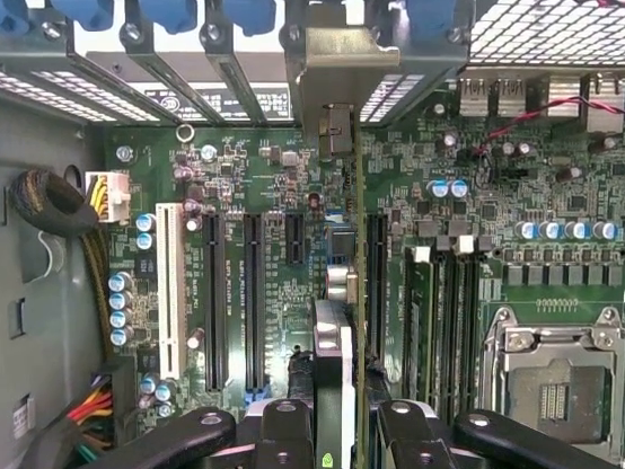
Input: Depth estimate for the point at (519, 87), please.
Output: ~20.3 centimeters
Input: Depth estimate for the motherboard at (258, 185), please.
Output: ~22.3 centimeters
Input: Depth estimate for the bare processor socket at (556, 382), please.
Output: ~23.0 centimeters
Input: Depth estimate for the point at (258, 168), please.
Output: ~22.2 centimeters
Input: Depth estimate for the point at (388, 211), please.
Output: ~22.5 centimeters
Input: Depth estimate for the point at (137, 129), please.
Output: ~22.0 centimeters
